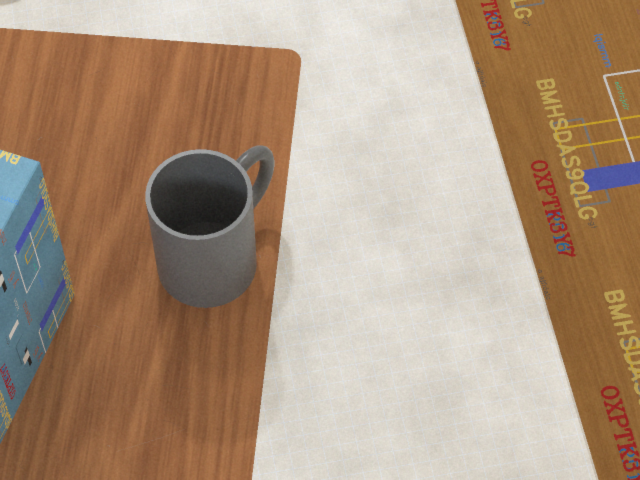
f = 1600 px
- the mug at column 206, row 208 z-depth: 109.3 cm
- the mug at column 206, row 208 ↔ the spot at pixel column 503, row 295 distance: 21.0 cm
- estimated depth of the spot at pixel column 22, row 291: 98.1 cm
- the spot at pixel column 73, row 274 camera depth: 109.1 cm
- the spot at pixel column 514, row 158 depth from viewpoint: 221.3 cm
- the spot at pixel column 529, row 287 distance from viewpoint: 108.8 cm
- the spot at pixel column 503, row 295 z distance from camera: 108.5 cm
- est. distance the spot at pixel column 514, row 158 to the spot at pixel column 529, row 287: 114.2 cm
